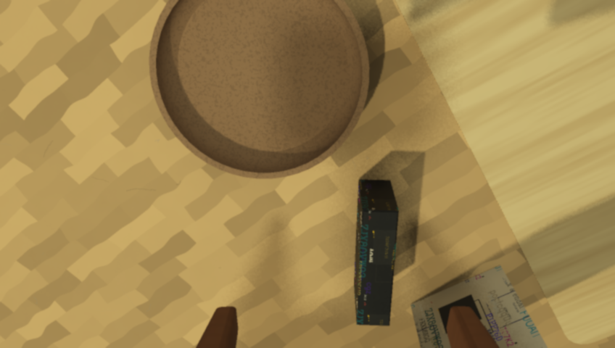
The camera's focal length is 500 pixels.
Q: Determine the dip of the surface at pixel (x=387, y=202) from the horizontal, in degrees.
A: approx. 90°
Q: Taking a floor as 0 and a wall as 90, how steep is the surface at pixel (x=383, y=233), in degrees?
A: approx. 0°
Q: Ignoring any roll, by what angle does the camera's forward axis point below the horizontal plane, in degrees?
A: approx. 68°
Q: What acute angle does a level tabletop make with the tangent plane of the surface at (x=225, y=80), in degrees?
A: approx. 0°
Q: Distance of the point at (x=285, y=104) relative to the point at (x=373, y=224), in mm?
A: approx. 81 millimeters
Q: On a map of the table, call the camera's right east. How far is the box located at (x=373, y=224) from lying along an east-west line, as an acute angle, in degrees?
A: approx. 90°
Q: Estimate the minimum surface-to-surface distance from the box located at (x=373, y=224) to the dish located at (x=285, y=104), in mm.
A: approx. 28 millimeters
